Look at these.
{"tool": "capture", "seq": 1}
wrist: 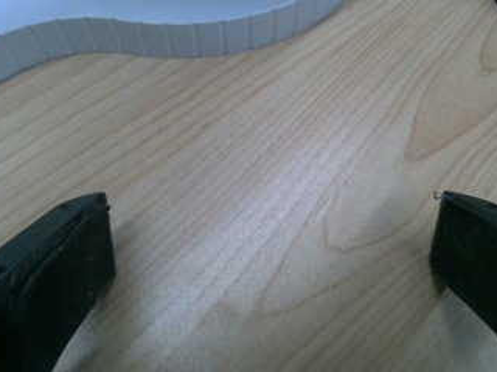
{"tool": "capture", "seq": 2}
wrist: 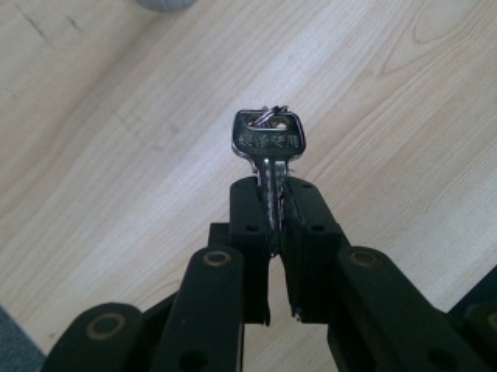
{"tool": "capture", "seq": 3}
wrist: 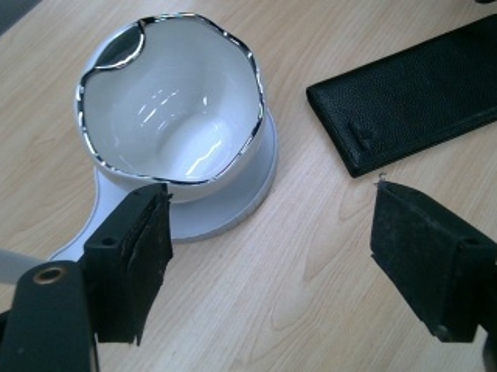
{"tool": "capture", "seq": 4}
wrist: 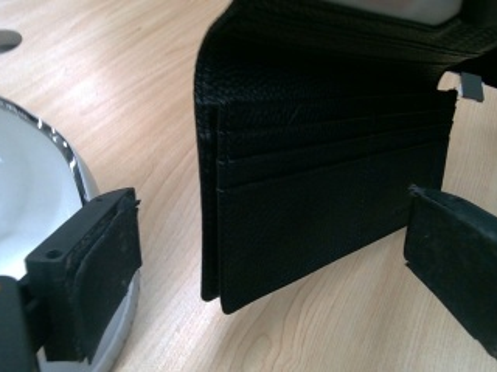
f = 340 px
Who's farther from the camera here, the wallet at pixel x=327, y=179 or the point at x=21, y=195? point at x=21, y=195
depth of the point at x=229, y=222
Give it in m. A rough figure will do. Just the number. 0.12
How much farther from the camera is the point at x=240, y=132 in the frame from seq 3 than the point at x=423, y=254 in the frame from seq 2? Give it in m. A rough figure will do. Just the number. 0.08
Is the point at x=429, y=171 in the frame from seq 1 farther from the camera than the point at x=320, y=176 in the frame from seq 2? no
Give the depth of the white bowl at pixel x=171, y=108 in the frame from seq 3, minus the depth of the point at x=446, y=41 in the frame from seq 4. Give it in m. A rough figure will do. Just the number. 0.16
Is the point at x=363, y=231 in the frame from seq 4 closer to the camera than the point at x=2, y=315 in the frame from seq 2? yes
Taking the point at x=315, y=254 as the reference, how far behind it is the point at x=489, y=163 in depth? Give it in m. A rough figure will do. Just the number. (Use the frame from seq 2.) 0.13
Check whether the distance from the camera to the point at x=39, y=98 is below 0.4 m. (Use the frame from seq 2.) yes
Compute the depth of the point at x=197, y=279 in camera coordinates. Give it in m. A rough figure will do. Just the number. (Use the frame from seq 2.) 0.07
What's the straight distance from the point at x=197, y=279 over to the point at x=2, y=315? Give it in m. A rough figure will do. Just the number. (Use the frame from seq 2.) 0.23
